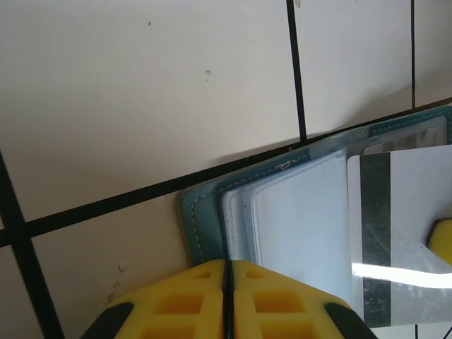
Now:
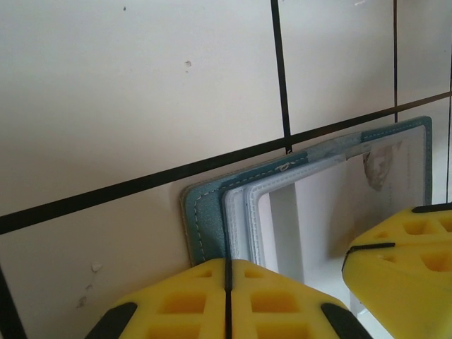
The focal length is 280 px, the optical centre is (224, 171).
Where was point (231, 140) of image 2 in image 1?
[248, 145]
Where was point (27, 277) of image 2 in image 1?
[62, 274]
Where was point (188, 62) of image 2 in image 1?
[208, 71]
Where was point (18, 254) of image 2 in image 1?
[54, 253]
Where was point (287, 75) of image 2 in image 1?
[303, 79]
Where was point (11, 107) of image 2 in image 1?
[48, 119]
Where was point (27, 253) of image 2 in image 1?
[62, 252]
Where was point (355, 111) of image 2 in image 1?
[372, 113]
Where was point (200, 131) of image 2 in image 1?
[219, 136]
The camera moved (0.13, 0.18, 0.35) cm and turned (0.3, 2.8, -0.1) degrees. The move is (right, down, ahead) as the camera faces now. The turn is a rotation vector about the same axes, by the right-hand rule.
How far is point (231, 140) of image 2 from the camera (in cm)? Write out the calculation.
Same point in image 1: (248, 145)
Lens distortion: small
With the camera's turn undone = (248, 145) rotated by (-0.3, -2.8, 0.1) degrees = (234, 147)
Shift in y = 147 − 140 = 7 px, too small to triangulate
Depth ≈ 9.7 cm
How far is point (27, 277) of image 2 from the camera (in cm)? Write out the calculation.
Same point in image 1: (62, 274)
Lens distortion: small
With the camera's turn undone = (62, 274) rotated by (-0.3, -2.8, 0.1) degrees = (43, 279)
Shift in x = 43 − 27 = 16 px
Pixels from centre = 43 − 224 = -181 px
Depth = (focal length × move right − pixels from centre × move ahead) ÷ shift = (280 × 0.13 − (-181) × 0.35) ÷ 16 = (36.4 − (-63.35)) ÷ 16 = 99.75 ÷ 16 = 6.2 cm
